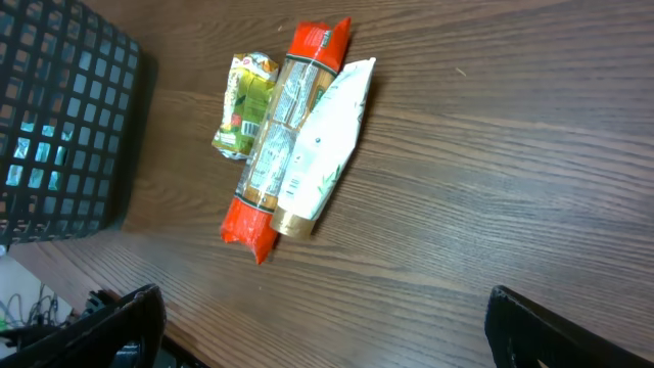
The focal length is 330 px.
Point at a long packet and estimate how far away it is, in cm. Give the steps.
Position in the image: (314, 56)
Edge pixels: (244, 243), (327, 26)
Apparent size = sqrt((327 - 244)**2 + (243 - 26)**2) = 232 px
True size ~ 27.4 cm
Depth = focal length * true size / apparent size = 330 * 27.4 / 232 = 39.0 cm
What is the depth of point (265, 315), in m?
0.406
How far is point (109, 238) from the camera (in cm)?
59.2
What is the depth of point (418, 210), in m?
0.341
